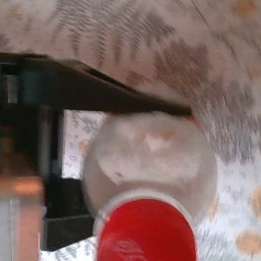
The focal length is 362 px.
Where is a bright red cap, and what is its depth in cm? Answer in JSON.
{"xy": [145, 251], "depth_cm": 9.7}
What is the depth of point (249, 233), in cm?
31.6
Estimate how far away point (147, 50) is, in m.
0.375
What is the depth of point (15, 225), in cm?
11.8
